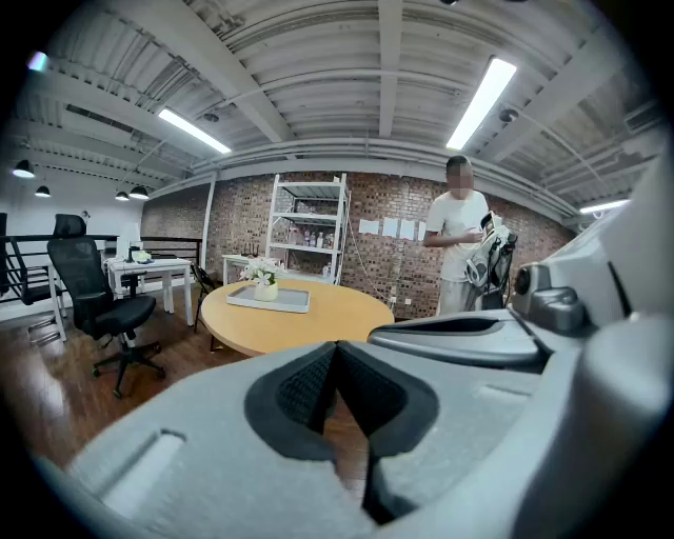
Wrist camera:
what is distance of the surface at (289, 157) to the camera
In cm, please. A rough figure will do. 253cm.
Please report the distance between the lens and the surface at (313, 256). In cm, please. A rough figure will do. 267cm.
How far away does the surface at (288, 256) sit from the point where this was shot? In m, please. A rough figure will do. 2.73m.
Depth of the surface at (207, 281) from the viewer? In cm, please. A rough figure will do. 119cm.
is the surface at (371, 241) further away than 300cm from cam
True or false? False.
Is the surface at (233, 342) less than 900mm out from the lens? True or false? True.
